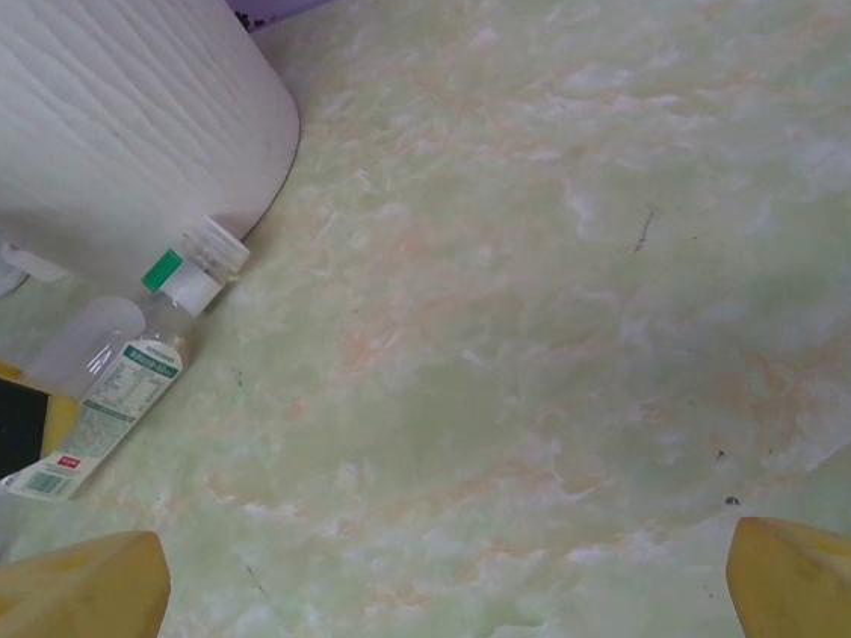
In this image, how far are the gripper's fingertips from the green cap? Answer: Approximately 325 millimetres
